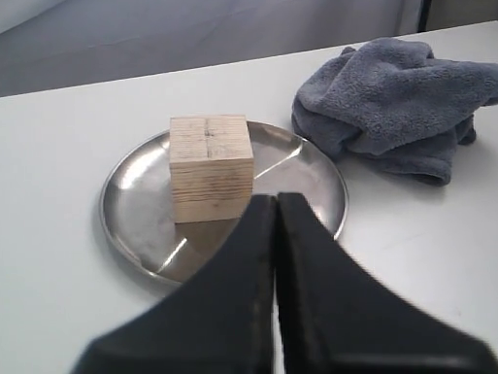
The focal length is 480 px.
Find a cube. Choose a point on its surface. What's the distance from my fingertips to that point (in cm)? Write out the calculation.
Where the fingertips would meet: at (278, 247), depth ≈ 12.0 cm
Cube: at (211, 165), depth ≈ 45.9 cm
Ahead = object depth - fingertip depth = 45.9 - 12.0 = 33.9 cm
Right of the fingertips ≈ -6.0 cm
Down from the fingertips ≈ 1.2 cm
Distance = √(ahead² + right² + down²) = √(33.9² + (-6.0)² + 1.2²) = 34.4 cm
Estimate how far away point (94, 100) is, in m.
0.684
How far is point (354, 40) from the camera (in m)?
1.479
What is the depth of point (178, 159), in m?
0.456
